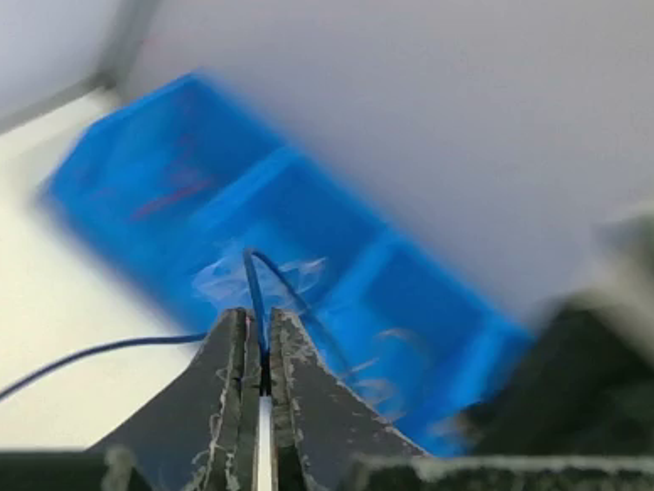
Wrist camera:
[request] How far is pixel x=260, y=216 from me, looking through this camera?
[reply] about 35.7 inches
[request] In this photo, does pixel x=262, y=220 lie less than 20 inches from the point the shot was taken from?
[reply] nope
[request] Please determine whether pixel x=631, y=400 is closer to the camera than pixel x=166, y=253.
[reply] yep
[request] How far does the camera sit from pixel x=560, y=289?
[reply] about 33.7 inches
